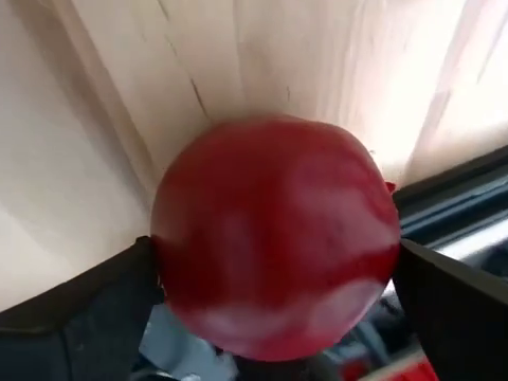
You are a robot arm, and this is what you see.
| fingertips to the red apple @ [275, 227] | 2.8 centimetres |
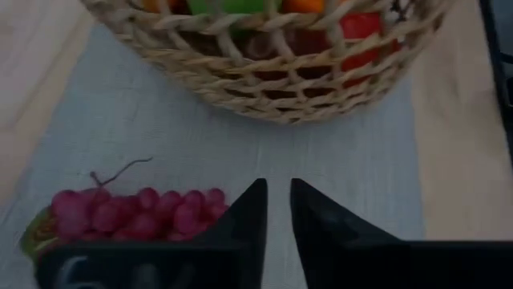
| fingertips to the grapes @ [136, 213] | 12.4 centimetres |
